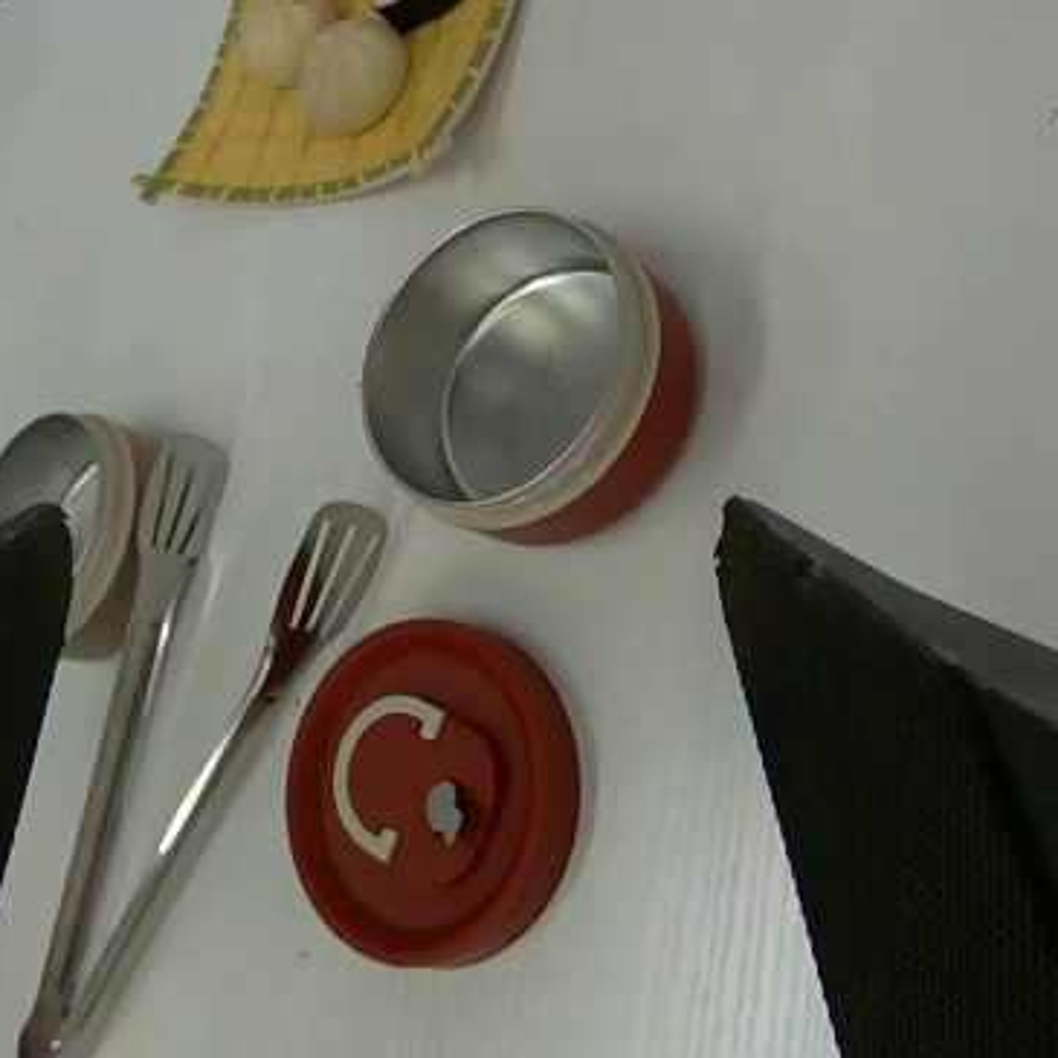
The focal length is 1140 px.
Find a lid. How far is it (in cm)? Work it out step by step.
Location: (430, 775)
Opposite edges: (433, 621), (433, 963)
Size in the image = 963 - 621 = 342 px
Real size ≈ 11.1 cm
Depth = focal length · real size / size in the image = 1140 · 11.1 / 342 = 37.0 cm
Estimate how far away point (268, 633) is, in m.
0.486
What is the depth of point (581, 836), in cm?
36.7
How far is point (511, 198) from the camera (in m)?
0.485
